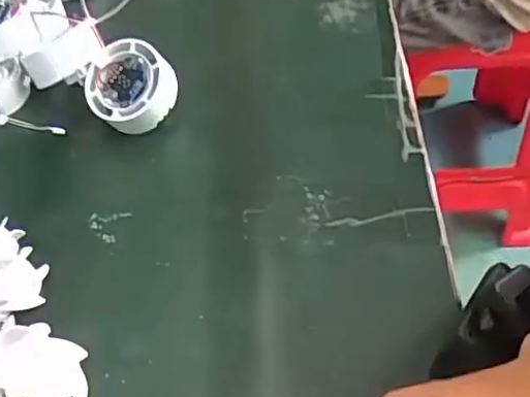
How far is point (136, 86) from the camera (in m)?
0.391
